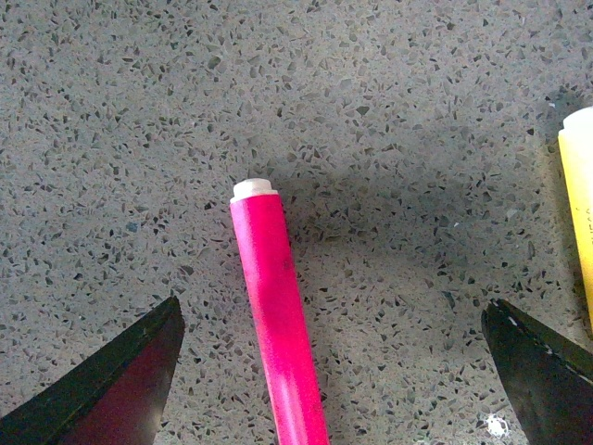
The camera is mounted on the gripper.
Query: Tell me the distance from the viewpoint to pixel (221, 248).
Result: Relative to the camera, pixel (221, 248) sits at a depth of 0.123 metres.
Query: Give me the depth of pixel (309, 394).
Result: Pixel (309, 394) is at a depth of 0.110 metres.
Query: Tell me the distance between pixel (309, 394) and pixel (221, 248).
Result: The distance of pixel (309, 394) from pixel (221, 248) is about 0.053 metres.
Query: Please verify whether the lens is less than 0.06 metres from pixel (482, 179). Return a boolean.
Result: false
Query: How far from the camera would you say pixel (137, 273) is?
Result: From the lens, pixel (137, 273) is about 0.125 metres away.
Query: How far off is pixel (56, 291) from pixel (180, 298)?
Result: Going straight from pixel (180, 298) to pixel (56, 291) covers 0.045 metres.
Query: Need depth of pixel (180, 298) from the camera.
Result: The scene depth at pixel (180, 298) is 0.124 metres.
